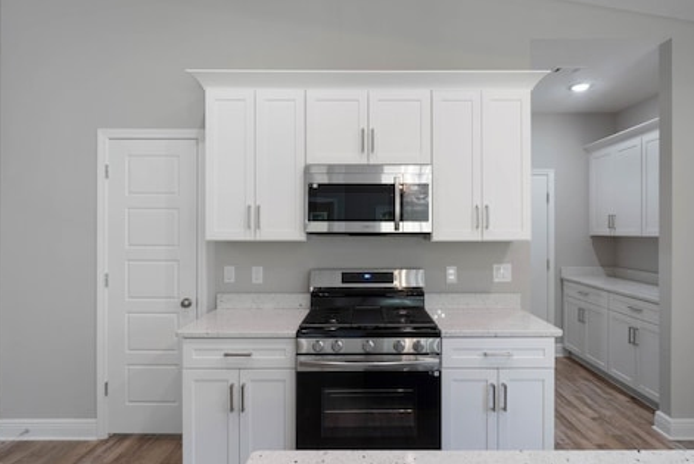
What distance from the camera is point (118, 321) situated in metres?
3.25

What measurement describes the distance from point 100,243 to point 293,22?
6.66 feet

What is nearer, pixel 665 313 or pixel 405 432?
pixel 405 432

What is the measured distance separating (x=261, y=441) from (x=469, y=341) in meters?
1.25

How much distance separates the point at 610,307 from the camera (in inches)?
163

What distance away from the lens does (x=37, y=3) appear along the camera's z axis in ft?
10.5

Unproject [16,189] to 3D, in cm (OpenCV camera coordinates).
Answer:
(-227, -30, 323)

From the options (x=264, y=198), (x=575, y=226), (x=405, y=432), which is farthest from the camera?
(x=575, y=226)

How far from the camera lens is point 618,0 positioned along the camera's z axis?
116 inches

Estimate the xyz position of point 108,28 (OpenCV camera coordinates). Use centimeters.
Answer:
(-165, -141, 320)

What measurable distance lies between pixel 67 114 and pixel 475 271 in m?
3.04

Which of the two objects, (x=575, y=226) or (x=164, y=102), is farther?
(x=575, y=226)

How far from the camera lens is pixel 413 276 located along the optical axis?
3.04 m

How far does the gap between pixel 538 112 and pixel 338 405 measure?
13.9 feet

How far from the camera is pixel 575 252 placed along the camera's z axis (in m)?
5.15

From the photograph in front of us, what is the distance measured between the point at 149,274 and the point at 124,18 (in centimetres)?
179

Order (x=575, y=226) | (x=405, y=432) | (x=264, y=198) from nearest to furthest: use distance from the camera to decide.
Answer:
1. (x=405, y=432)
2. (x=264, y=198)
3. (x=575, y=226)

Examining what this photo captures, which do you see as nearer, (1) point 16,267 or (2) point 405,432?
(2) point 405,432

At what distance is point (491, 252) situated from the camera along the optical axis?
10.2ft

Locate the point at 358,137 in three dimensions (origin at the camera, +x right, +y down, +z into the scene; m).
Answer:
(0.08, -0.59, 2.79)

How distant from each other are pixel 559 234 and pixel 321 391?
12.7ft

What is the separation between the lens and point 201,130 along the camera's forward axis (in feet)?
10.4

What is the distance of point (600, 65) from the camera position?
3626 mm
